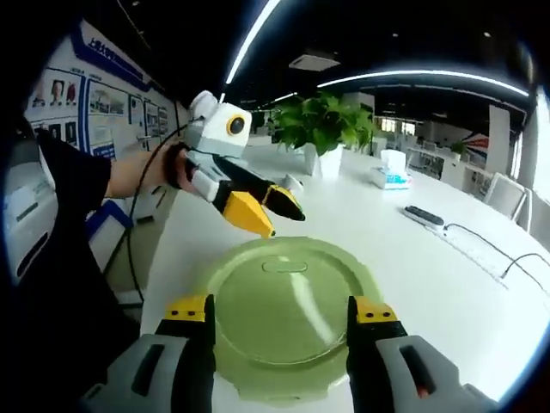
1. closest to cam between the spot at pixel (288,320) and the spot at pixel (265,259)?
That's the spot at pixel (288,320).
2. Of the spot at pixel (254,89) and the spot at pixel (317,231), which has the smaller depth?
Looks like the spot at pixel (317,231).
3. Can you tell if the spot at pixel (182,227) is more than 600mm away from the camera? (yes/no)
no
